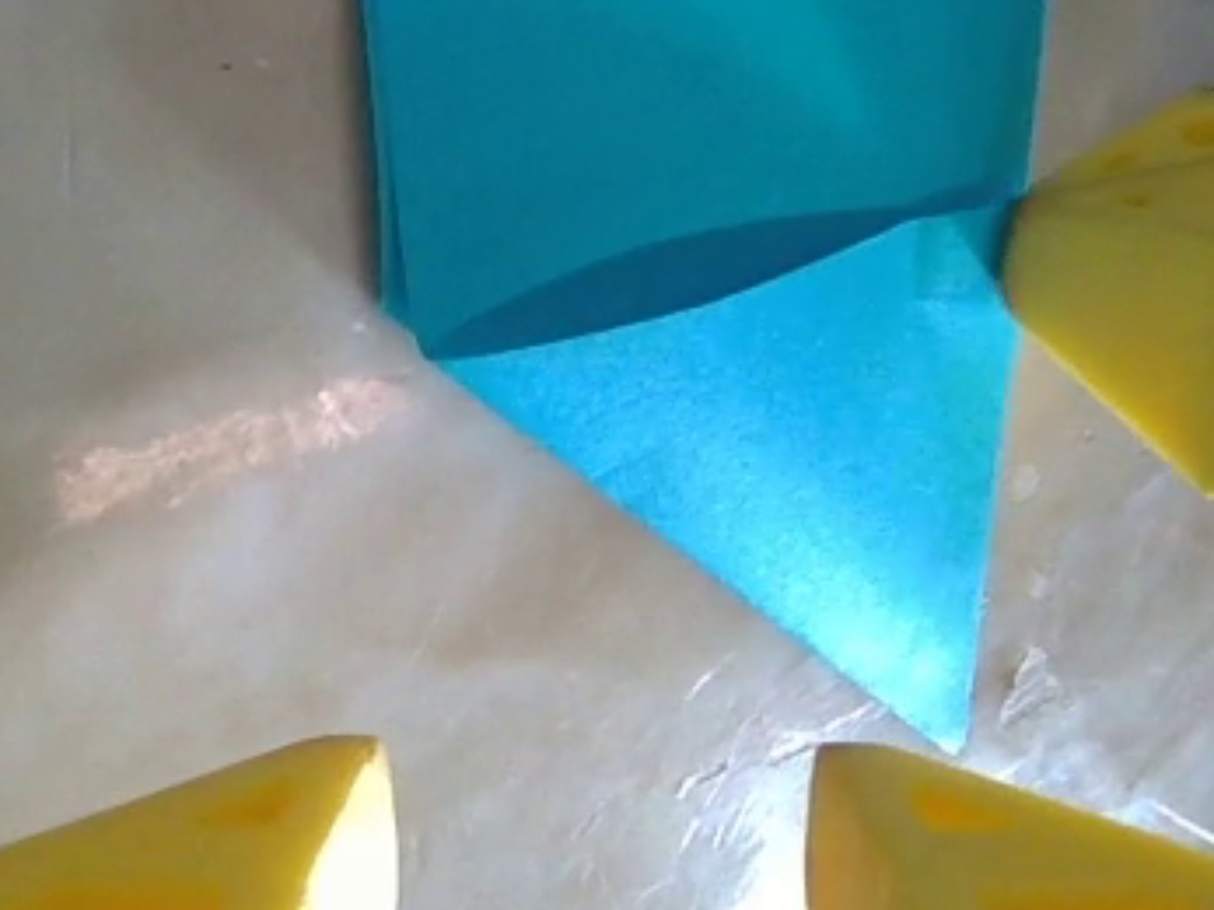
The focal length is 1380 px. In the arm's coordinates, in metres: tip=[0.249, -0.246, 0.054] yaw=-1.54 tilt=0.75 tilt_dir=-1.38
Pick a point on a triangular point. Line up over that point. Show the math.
Triangular point: at (841, 470)
Going straight down, the gripper lands at: (288, 573)
Gap right in the image ≈ 0.076 m
Gap up in the image ≈ -0.013 m, after correcting for the viewing angle (in raw pixels, the point is above the landing spot)
Image right, in the arm's axes = (cos(yaw), sin(yaw)) = (cos(-1.54), sin(-1.54)) = (0.031, -1.000)
Image up, in the arm's axes = (-sin(yaw), cos(yaw)) = (1.000, 0.031)
Move = gap right × image right + gap up × image up = 0.076 × (0.031, -1.000) + (-0.013) × (1.000, 0.031) = (-0.011, -0.076) m
Goal = tip + move = (0.249, -0.246) + (-0.011, -0.076) = (0.238, -0.322) m
Distance to move = √((-0.011)² + (-0.076)²) = 0.077 m
Lined up before the move (within 0.02 m)? 0.077 ≥ 0.02, so no
